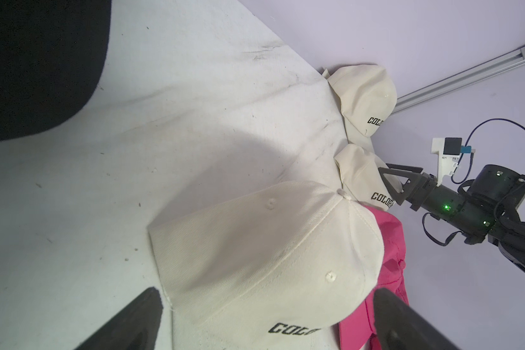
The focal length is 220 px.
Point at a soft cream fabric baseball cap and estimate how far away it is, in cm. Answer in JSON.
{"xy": [358, 163], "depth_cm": 44.8}
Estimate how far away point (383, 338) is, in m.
0.089
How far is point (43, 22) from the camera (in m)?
0.102
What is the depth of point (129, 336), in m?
0.073
